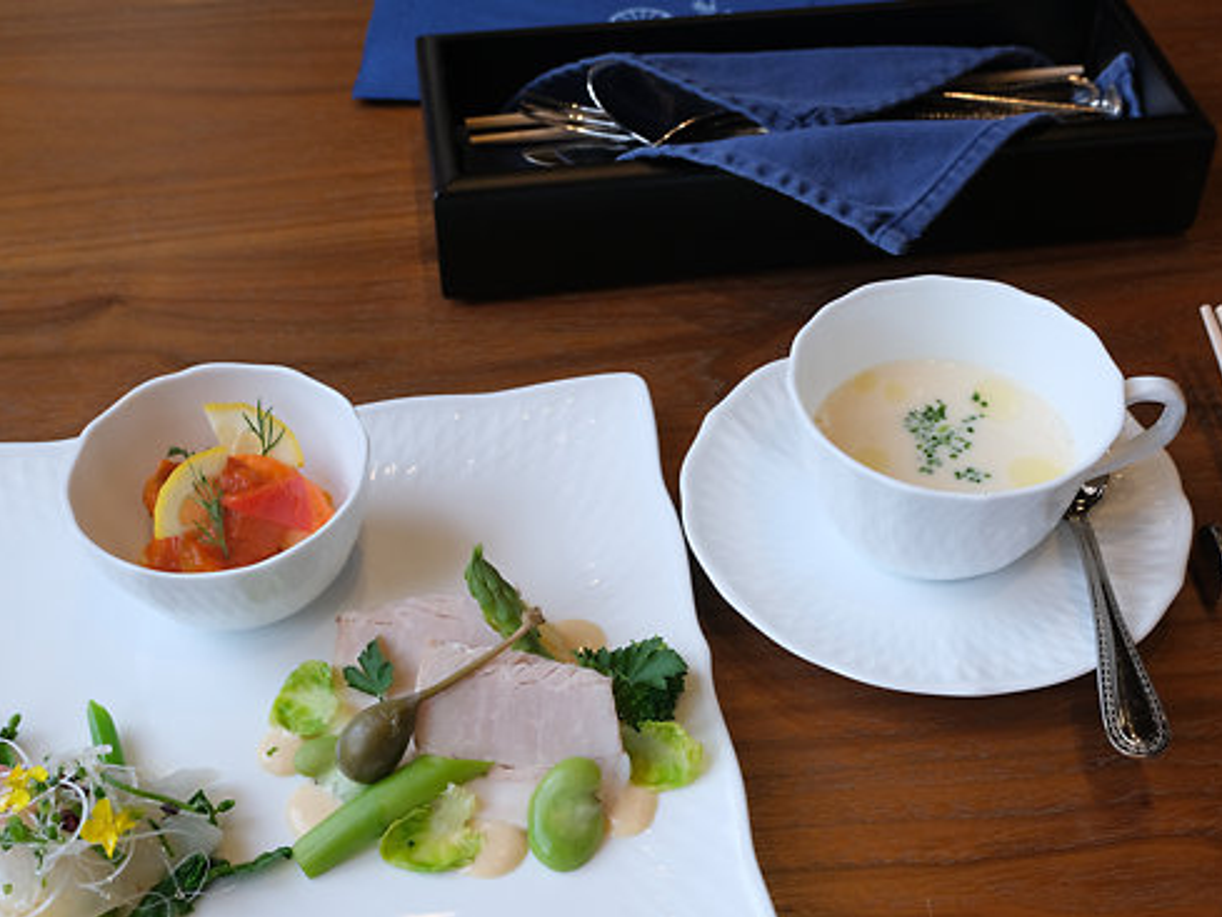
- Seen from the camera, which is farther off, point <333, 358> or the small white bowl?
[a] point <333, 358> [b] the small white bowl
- [a]
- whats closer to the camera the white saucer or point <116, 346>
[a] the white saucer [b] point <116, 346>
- [a]
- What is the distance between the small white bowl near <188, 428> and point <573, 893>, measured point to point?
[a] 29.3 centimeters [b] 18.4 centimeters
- [b]
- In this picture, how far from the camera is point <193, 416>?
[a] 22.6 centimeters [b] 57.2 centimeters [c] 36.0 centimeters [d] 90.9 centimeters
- [b]
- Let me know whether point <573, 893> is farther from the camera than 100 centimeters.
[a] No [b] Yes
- [a]
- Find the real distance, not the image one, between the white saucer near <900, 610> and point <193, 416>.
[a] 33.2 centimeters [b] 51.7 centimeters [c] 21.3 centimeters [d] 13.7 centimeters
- [c]
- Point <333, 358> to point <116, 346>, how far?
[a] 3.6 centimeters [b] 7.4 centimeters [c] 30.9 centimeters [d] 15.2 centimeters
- [b]
